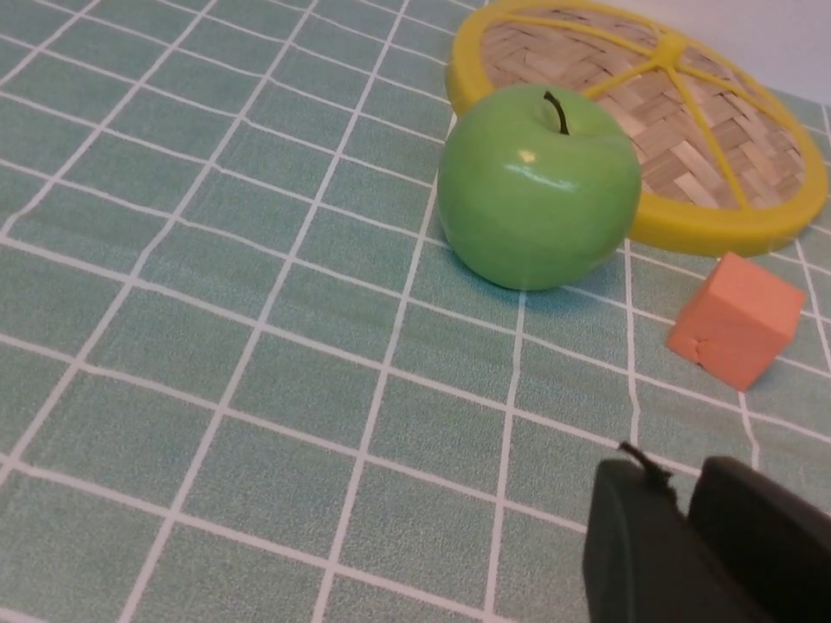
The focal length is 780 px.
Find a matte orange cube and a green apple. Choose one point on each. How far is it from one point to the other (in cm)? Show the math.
Matte orange cube: at (734, 327), depth ≈ 30.8 cm
Green apple: at (538, 178), depth ≈ 28.4 cm
Difference across the image ≈ 9.8 cm
Depth difference = 30.8 - 28.4 = 2.4 cm
Total distance = sqrt(difference across the image^2 + depth difference^2) = sqrt(9.8^2 + 2.4^2) = 10.1 cm
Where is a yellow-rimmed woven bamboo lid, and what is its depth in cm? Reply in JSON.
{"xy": [727, 150], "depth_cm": 40.5}
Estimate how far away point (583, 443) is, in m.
0.28
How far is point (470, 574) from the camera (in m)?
0.24
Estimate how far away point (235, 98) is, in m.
0.37
